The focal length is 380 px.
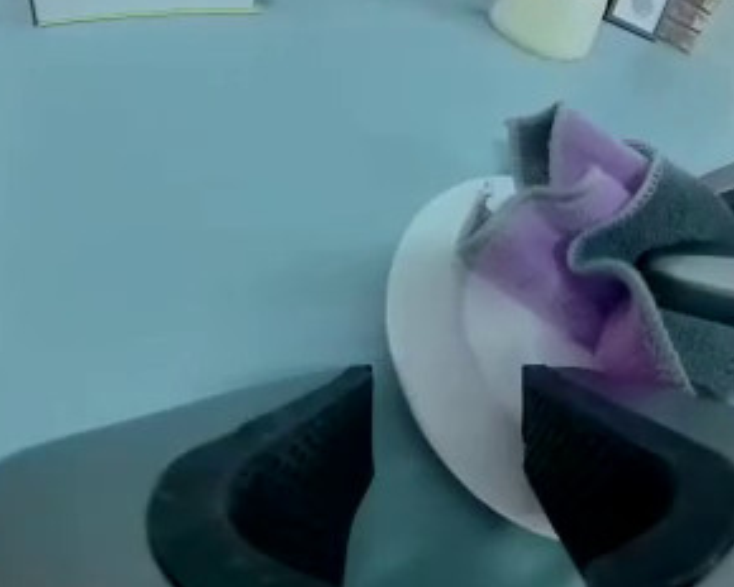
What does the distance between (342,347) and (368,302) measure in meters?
0.019

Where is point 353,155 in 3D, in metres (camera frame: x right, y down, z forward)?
(-0.008, -0.065, 0.177)

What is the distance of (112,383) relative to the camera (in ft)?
0.369

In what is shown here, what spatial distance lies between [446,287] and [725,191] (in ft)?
0.408

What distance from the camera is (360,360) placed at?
0.426 ft

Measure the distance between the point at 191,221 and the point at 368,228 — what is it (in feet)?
0.226

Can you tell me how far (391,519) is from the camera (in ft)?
0.354

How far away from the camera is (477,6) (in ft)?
1.147

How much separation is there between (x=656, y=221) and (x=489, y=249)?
62mm

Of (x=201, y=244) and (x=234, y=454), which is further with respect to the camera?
(x=201, y=244)

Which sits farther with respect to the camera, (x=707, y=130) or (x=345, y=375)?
(x=707, y=130)

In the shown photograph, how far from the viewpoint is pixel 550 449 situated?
0.288 feet

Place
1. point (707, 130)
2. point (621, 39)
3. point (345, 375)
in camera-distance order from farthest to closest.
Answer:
point (621, 39) > point (707, 130) > point (345, 375)

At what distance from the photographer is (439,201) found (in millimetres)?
158

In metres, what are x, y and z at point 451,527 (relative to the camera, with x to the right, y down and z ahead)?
(0.022, 0.069, 0.109)

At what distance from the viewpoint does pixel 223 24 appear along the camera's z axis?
218 millimetres

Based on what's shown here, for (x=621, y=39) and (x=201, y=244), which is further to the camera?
(x=621, y=39)

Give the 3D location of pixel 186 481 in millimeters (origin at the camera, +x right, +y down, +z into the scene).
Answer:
(-32, 34, 67)

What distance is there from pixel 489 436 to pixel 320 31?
271mm

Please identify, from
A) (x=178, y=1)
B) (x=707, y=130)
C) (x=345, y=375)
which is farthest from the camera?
(x=707, y=130)

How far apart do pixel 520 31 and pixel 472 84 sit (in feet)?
0.463

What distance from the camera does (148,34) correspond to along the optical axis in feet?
0.649

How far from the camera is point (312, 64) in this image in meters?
0.212
